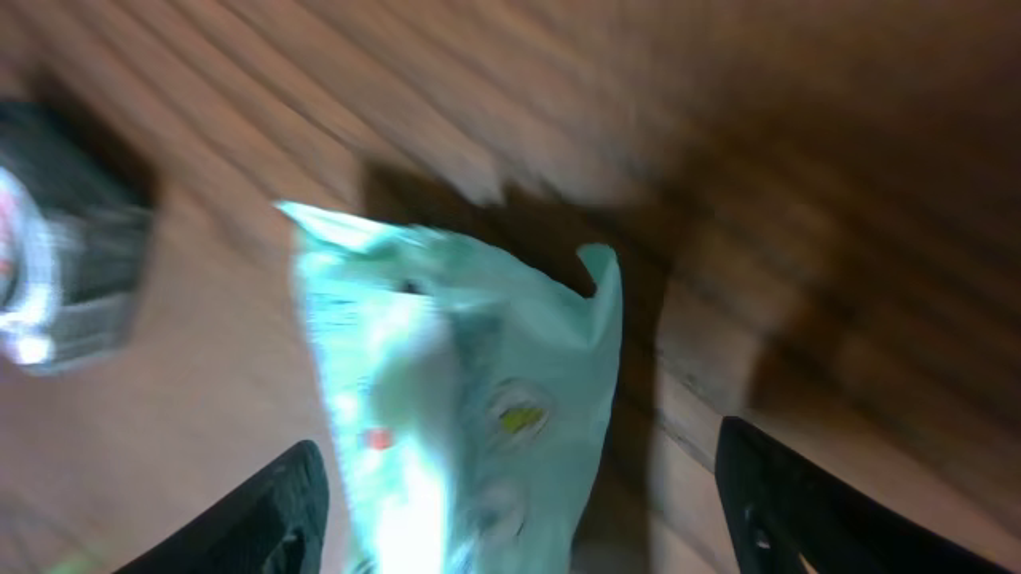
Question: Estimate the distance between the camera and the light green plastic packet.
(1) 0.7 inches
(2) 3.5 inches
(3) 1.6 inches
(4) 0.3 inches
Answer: 2

